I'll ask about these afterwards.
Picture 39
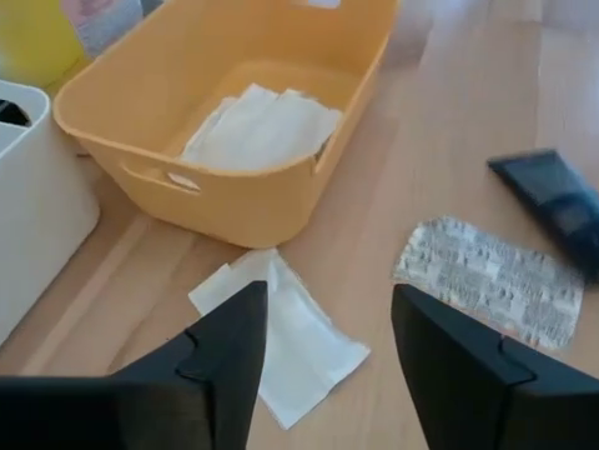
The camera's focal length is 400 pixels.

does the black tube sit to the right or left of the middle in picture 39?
right
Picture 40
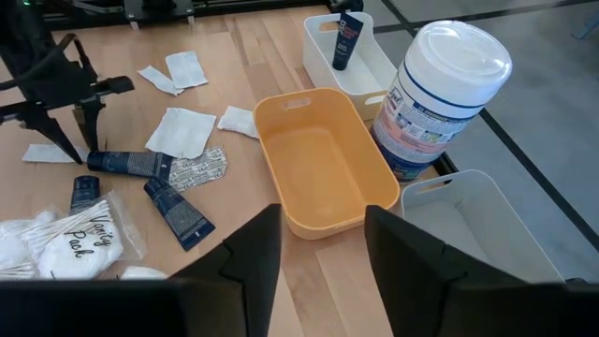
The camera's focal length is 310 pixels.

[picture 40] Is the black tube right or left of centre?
left
